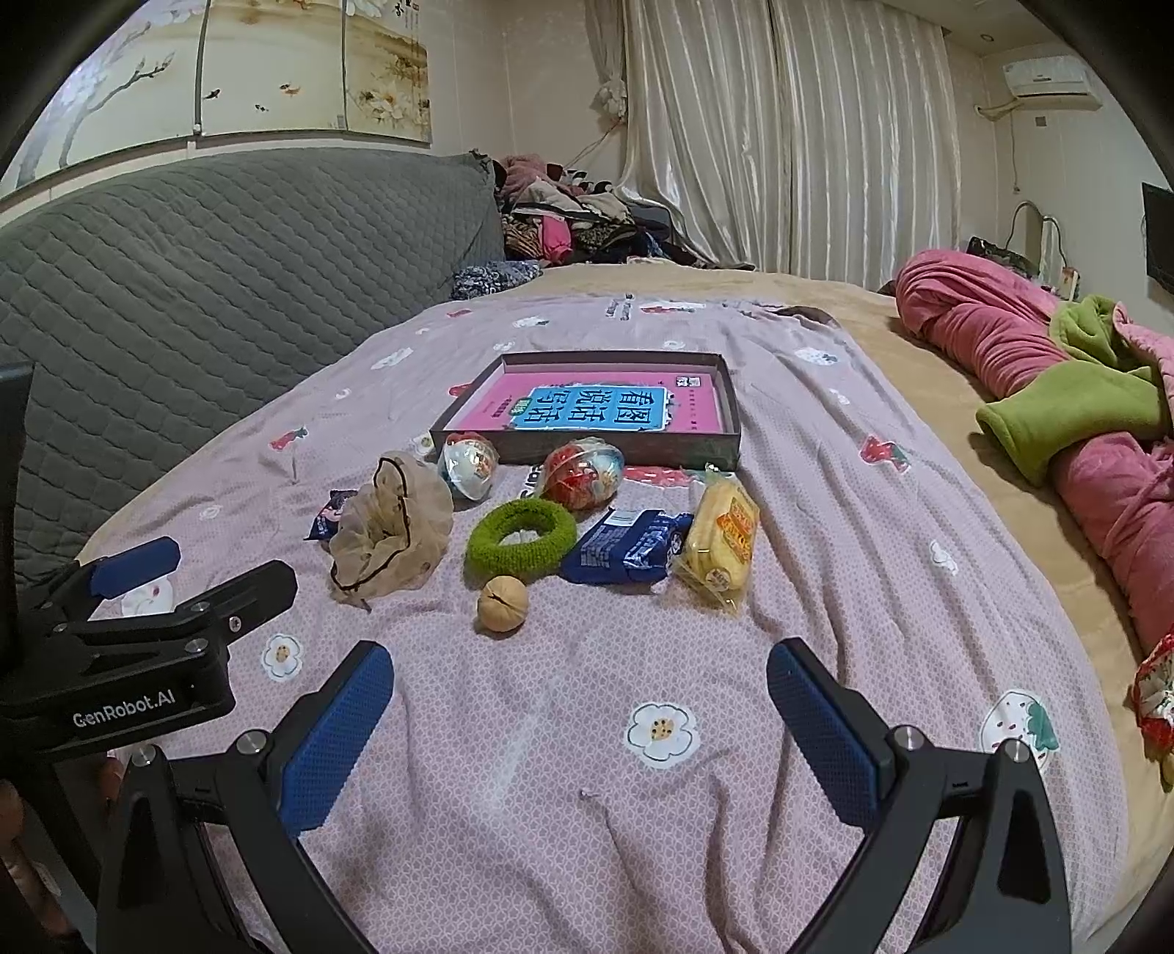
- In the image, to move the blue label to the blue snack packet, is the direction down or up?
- down
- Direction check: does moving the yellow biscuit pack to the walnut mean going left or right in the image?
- left
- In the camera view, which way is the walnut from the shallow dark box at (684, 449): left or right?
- left
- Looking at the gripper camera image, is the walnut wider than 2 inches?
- no
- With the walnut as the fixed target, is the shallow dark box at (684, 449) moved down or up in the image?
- down
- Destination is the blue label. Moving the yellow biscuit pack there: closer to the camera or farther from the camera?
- farther
